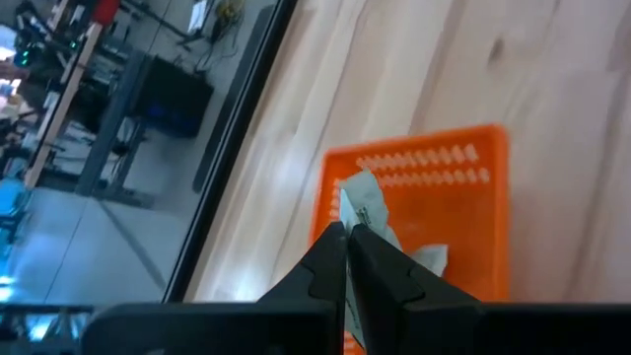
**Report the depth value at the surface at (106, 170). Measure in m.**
2.58 m

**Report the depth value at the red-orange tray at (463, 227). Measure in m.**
0.20 m

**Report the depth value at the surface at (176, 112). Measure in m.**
2.33 m

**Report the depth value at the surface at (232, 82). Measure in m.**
2.30 m

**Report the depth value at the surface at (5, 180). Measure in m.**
2.33 m

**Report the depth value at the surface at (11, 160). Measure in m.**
2.29 m

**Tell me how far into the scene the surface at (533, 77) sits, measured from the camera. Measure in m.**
0.20 m

